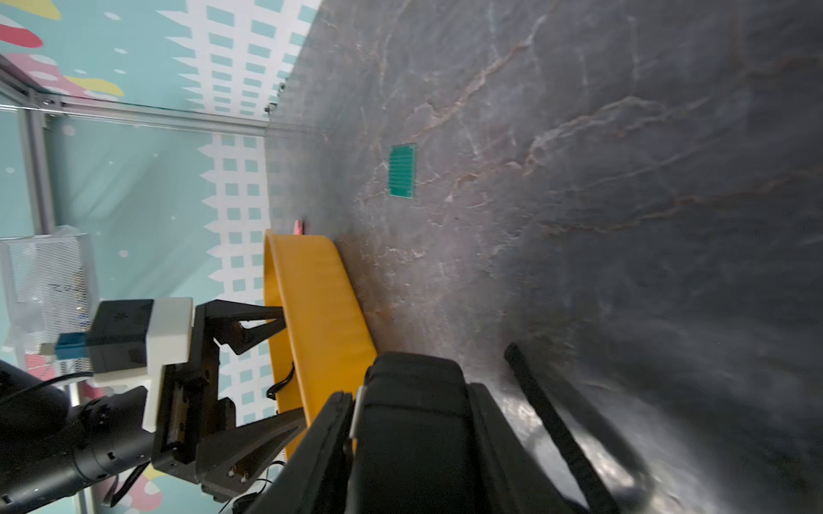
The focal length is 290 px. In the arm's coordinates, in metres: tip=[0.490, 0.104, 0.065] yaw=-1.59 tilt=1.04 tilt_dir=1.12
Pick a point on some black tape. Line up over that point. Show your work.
Black tape: pixel (414, 422)
Going straight down, the gripper lands at: (511, 369)
Offset right in the image ≈ 0.019 m (measured in the arm's xy plane; from this camera angle, the point appears left of the landing spot)
Offset up in the image ≈ 0.011 m (measured in the arm's xy plane; from this camera angle, the point appears below the landing spot)
Image right, in the arm's axes = (cos(yaw), sin(yaw)) = (cos(-1.59), sin(-1.59)) = (-0.019, -1.000)
Image up, in the arm's axes = (-sin(yaw), cos(yaw)) = (1.000, -0.019)
Move = offset right × image right + offset up × image up = 0.019 × (-0.019, -1.000) + 0.011 × (1.000, -0.019) = (0.011, -0.019) m
Goal = tip + move = (0.490, 0.104) + (0.011, -0.019) = (0.501, 0.085) m
Distance to move = √(0.011² + (-0.019)²) = 0.022 m
Lined up already (within 0.02 m)? 0.022 ≥ 0.02, so no
